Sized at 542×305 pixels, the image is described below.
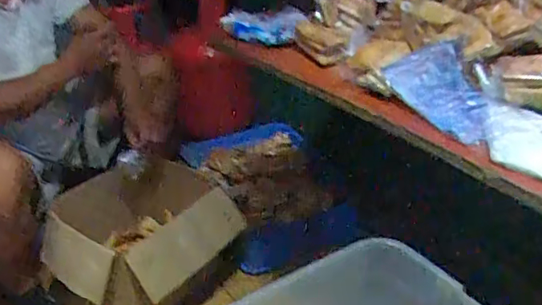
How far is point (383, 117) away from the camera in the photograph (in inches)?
24.59

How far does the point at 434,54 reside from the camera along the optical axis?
0.638 meters

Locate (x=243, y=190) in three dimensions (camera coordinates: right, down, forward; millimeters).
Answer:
(-75, 103, 1429)

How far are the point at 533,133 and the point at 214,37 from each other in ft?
1.859

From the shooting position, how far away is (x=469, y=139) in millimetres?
562

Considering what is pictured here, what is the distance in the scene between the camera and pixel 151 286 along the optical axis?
116.9cm

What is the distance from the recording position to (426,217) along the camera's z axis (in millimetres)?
632

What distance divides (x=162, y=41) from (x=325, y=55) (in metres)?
0.431

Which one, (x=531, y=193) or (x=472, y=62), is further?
(x=472, y=62)

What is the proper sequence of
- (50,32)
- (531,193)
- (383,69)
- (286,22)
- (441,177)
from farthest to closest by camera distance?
1. (50,32)
2. (286,22)
3. (383,69)
4. (441,177)
5. (531,193)

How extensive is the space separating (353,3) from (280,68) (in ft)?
0.490

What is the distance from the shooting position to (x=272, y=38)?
33.27 inches

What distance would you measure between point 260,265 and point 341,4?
0.727 m

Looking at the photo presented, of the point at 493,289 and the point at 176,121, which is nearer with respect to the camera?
the point at 493,289

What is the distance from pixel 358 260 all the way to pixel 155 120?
0.862 m

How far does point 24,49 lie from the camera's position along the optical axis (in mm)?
1266

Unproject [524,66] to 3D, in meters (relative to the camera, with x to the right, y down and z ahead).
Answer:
(0.288, -0.098, 0.601)

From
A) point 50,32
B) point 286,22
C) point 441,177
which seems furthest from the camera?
point 50,32

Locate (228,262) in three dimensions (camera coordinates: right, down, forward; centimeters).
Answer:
(-10.0, 26.0, 125.8)

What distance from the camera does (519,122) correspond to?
55.5 cm

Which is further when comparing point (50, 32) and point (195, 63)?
point (50, 32)

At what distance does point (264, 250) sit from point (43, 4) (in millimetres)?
782

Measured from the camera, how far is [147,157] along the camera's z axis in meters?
1.351
